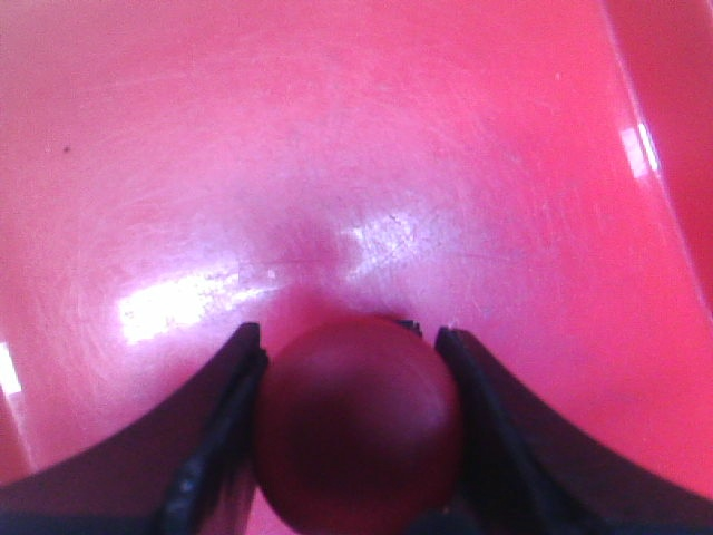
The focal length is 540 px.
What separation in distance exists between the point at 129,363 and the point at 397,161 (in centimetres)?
10.2

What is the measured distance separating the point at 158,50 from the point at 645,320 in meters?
0.17

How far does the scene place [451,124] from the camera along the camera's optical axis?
0.17 m

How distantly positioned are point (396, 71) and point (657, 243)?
10.0 cm

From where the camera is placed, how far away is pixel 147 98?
6.62 inches

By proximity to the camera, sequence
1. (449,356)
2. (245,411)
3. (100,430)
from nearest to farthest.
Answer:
(245,411) → (449,356) → (100,430)

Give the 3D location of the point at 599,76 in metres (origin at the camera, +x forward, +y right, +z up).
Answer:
(0.178, 0.078, 0.054)

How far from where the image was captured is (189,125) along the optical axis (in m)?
0.17

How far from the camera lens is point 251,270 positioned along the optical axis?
0.17 m

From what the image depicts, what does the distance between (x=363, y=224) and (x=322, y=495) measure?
0.297 feet

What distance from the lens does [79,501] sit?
6.0 centimetres

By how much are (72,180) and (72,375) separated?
5.8 centimetres

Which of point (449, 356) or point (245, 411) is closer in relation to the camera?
point (245, 411)

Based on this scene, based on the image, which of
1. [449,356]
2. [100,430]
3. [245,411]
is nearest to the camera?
[245,411]

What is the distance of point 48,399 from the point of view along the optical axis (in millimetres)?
161

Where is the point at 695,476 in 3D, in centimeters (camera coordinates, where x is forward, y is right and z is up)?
(17.3, 10.7, -7.4)

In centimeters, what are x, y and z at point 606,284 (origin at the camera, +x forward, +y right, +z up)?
(17.4, 7.9, -1.3)

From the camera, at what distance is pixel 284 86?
0.17 meters

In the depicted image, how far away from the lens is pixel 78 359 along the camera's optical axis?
6.38 inches

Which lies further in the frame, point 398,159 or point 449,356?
point 398,159

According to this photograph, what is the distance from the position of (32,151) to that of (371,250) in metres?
0.11

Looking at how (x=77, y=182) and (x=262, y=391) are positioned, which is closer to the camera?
(x=262, y=391)

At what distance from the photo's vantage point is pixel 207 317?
0.17 metres
